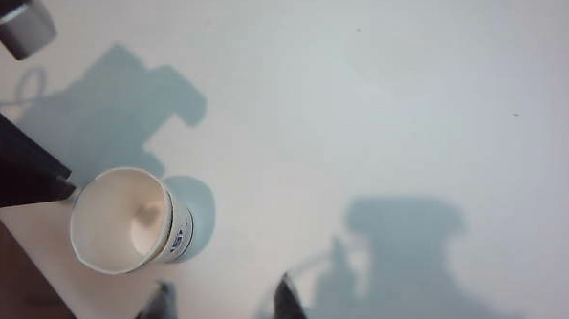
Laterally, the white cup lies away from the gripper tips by 5.0 in left.
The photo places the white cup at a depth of 15.9 in.
